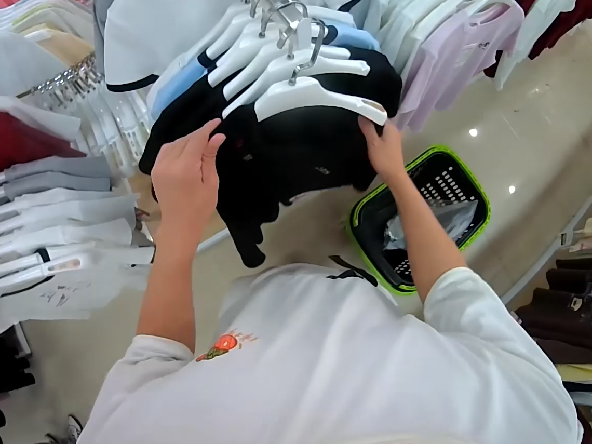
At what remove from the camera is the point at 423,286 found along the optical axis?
452mm

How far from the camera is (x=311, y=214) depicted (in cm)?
147.0

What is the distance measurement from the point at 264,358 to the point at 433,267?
0.951 feet

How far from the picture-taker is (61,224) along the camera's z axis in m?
0.432

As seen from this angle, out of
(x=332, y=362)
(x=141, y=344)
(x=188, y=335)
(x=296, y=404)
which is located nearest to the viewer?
(x=296, y=404)

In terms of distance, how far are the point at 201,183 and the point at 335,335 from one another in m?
0.214

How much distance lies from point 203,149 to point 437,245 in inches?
13.70

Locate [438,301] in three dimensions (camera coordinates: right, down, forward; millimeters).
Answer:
(199, 116, 410)

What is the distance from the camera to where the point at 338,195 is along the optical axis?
1.543 meters

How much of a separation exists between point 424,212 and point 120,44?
54.9 centimetres

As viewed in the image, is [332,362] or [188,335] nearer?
[332,362]

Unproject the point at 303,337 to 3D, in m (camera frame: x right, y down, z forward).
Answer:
(0.007, 0.114, 0.300)

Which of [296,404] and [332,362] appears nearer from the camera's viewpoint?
[296,404]

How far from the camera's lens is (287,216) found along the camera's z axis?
57.89 inches

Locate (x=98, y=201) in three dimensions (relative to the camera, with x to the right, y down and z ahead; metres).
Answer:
(-0.369, -0.027, 0.514)

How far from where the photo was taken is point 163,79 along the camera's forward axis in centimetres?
44.3

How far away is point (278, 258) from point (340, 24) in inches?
41.26

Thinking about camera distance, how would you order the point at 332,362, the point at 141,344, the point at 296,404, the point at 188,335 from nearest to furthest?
the point at 296,404
the point at 332,362
the point at 141,344
the point at 188,335

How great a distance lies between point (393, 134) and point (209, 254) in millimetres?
1001

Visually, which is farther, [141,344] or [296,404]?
[141,344]

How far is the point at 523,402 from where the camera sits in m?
0.182

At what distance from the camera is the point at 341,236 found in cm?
141.6

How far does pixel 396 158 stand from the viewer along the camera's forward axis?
509 mm
